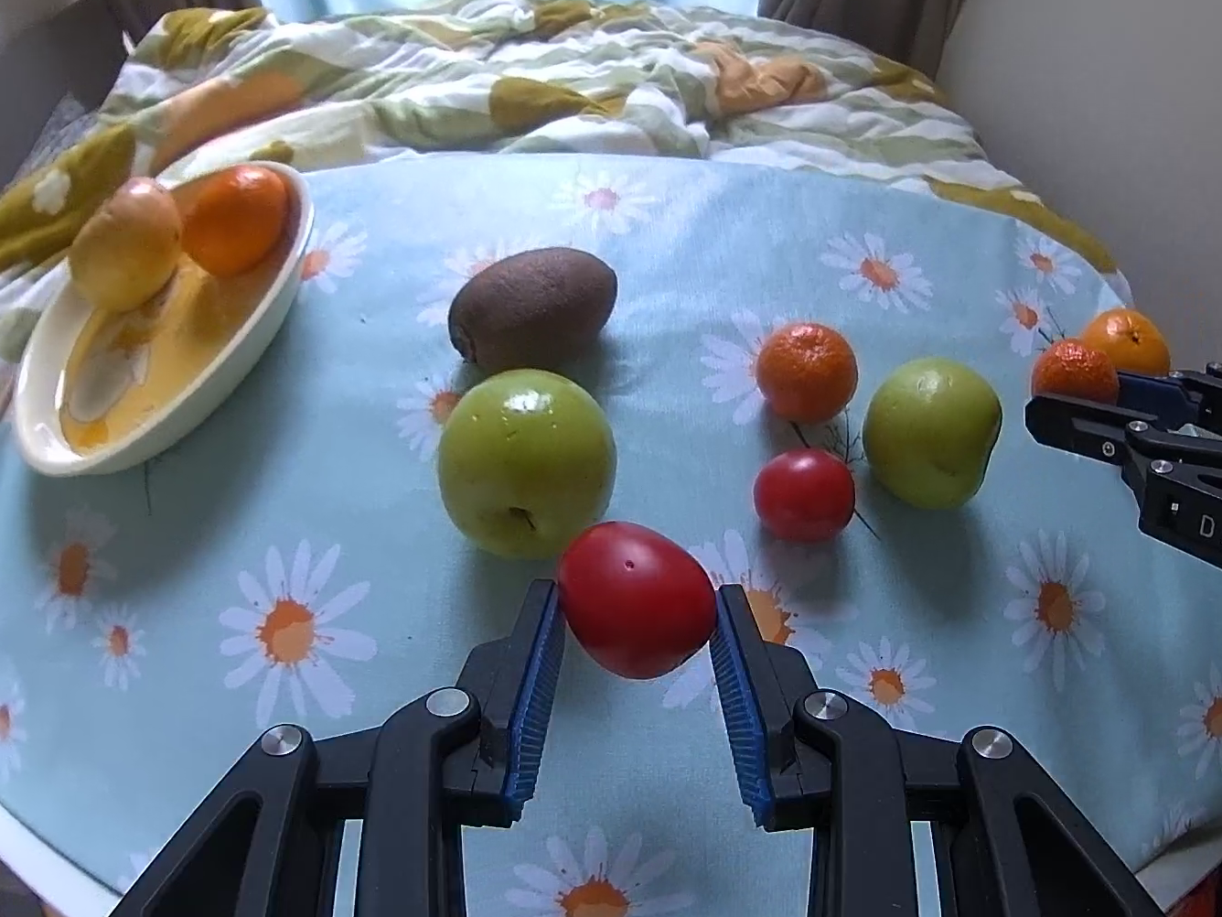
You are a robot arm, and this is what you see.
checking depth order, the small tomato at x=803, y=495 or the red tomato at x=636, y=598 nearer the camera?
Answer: Looks like the red tomato.
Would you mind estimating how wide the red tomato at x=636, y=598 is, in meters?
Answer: It measures about 0.03 meters.
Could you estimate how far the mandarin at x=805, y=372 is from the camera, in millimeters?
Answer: 186 millimeters, roughly.
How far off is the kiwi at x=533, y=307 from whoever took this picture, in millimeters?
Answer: Roughly 186 millimeters.
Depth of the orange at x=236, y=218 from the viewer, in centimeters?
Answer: The orange at x=236, y=218 sits about 19 centimeters away.
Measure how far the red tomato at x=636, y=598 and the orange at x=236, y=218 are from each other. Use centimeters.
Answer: Looks like 25 centimeters.
